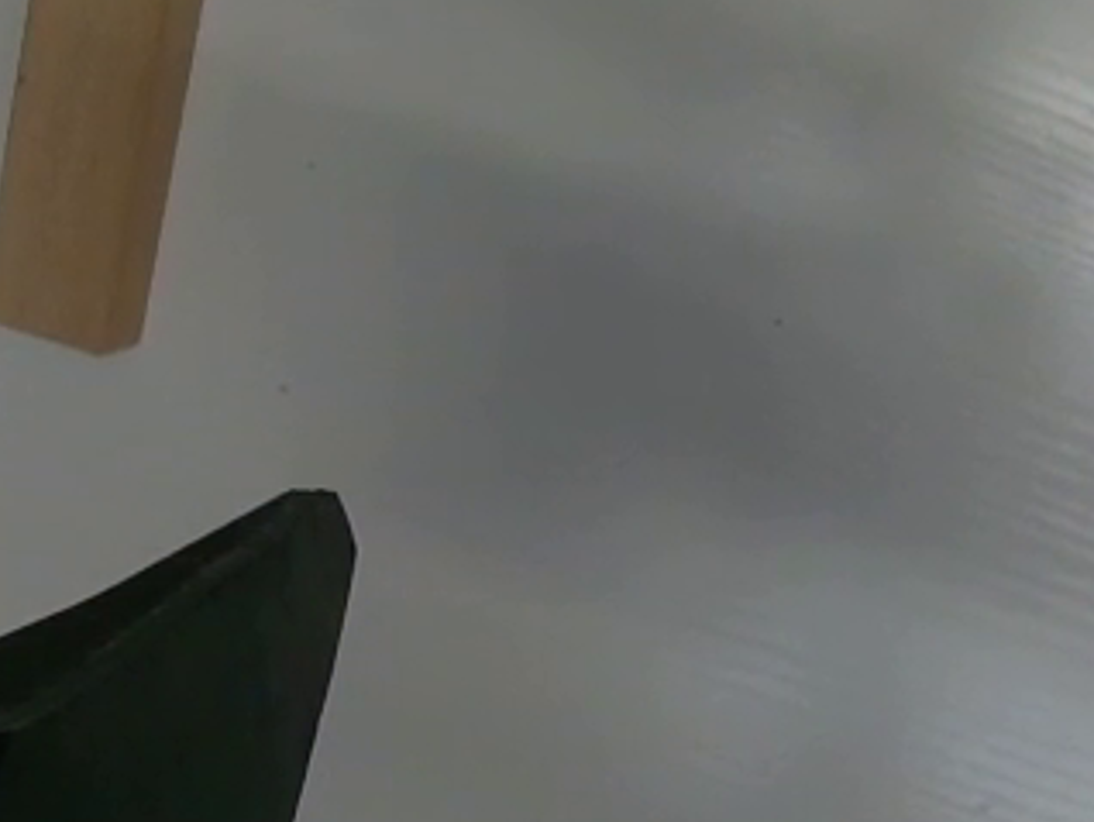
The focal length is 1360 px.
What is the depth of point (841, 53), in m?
0.270
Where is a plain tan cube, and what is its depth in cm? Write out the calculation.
Pixel: (115, 12)
Edges: (10, 117), (172, 147)
Apparent size = √((172 - 10)² + (147 - 117)²) = 165 px
Actual size ≈ 3.3 cm
Distance = focal length × actual size / apparent size = 1360 × 3.3 / 165 = 27.2 cm
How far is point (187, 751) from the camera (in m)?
0.107
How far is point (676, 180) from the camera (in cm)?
27.9
